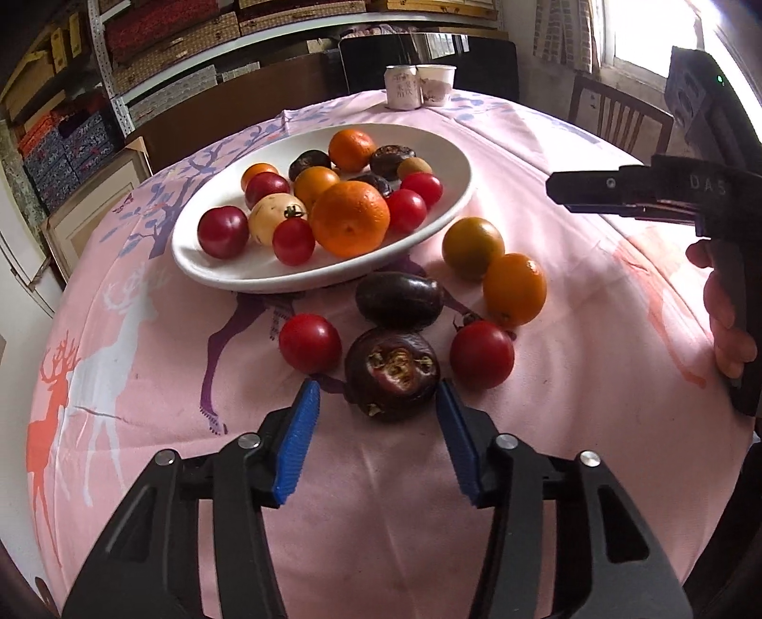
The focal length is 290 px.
How long is the dark plum-like fruit, in centimetres? Roughly is fine. Don't use digits.
four centimetres
What depth does the camera see the dark plum-like fruit at, in centimetres? Roughly is fine. Don't use digits.
thirteen centimetres
Is the red tomato or the white plate the nearer one?
the red tomato
How far away from the viewer does the dark mangosteen sit, in centimetres? Roughly is fine. Don't use digits.
twelve centimetres
What is the distance between the white plate at [456, 157] and the pink tablecloth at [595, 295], measured point to point, in centimetres? Roughly is fine. Don't use digits.
fifteen centimetres
